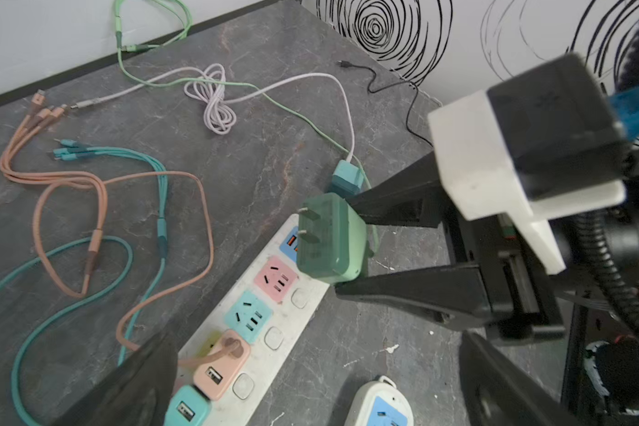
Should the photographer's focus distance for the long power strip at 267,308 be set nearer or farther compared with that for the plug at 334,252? farther
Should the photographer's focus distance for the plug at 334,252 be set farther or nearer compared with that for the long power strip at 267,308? nearer
